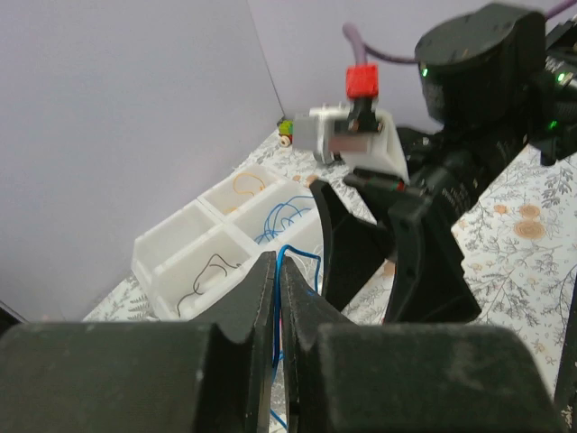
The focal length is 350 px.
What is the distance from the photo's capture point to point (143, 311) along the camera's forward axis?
2.103ft

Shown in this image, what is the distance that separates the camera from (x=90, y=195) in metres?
0.66

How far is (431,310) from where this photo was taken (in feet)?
0.74

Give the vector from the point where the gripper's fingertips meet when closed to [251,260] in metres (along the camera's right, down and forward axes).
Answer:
(-0.045, 0.044, 0.395)

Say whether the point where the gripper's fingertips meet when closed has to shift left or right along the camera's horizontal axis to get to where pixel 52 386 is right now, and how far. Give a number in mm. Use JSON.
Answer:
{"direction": "left", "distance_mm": 18}

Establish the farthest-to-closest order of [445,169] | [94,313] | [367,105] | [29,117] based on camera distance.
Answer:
1. [94,313]
2. [29,117]
3. [445,169]
4. [367,105]

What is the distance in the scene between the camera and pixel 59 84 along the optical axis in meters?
0.58

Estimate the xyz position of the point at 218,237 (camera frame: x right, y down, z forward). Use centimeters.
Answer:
(-11.0, 3.1, 61.9)

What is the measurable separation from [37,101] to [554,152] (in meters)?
0.68

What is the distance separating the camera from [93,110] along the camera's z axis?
0.63m

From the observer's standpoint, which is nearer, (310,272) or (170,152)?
(310,272)

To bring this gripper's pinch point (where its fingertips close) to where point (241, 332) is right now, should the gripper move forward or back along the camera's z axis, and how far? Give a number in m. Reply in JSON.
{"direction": "back", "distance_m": 0.080}

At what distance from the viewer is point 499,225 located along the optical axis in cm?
55.1

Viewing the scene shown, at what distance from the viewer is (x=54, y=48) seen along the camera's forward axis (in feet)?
1.85

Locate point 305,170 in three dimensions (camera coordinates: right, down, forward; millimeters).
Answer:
(54, -112, 812)

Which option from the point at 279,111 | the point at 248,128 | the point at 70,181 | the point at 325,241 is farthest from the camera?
the point at 279,111

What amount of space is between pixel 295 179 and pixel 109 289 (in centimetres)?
45.8

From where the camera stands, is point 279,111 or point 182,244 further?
point 279,111

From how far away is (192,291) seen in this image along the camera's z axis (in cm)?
63.2

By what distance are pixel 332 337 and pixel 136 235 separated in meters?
0.78

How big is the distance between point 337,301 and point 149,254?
495 millimetres

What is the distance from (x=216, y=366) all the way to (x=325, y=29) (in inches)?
35.04

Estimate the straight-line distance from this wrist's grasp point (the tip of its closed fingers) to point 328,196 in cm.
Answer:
14.0

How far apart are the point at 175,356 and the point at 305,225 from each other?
0.54m

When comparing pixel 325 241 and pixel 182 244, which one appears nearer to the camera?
pixel 325 241

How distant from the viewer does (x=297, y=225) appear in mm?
575

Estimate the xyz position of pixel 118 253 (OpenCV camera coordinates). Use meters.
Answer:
(-0.336, 0.070, 0.726)
